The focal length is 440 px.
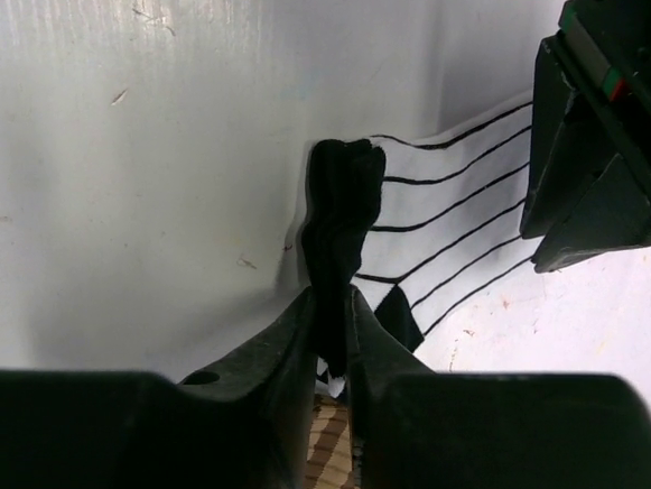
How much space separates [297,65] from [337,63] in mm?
14

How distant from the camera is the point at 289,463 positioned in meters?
0.089

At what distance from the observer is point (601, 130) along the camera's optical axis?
4.70 inches

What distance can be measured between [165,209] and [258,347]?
5.2 cm

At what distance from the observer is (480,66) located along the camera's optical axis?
16.5cm

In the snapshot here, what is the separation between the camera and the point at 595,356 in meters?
0.302

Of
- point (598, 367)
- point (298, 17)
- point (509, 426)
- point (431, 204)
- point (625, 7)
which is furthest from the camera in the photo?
point (598, 367)

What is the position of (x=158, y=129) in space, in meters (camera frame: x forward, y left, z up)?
(0.116, 0.043, 0.030)

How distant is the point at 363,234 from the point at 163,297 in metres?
0.065

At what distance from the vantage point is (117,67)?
10.7 centimetres

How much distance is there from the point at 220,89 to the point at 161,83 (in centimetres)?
1.5

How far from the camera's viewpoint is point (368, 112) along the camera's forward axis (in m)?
0.146

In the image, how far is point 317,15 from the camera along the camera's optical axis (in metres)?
0.127

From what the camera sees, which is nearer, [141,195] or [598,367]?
[141,195]

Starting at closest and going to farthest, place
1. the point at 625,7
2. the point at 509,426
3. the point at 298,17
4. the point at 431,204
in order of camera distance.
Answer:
the point at 509,426
the point at 625,7
the point at 298,17
the point at 431,204

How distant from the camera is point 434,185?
0.161 m

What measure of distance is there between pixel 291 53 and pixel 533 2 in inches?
4.29

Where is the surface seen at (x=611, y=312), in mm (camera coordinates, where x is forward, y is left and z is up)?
(293, -198, -47)

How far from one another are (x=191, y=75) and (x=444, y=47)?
0.294 feet

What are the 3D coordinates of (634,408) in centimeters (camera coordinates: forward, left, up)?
(3.1, -2.3, -1.2)

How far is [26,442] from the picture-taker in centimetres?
3.2

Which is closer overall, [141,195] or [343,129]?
[141,195]

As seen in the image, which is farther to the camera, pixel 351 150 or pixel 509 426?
pixel 351 150
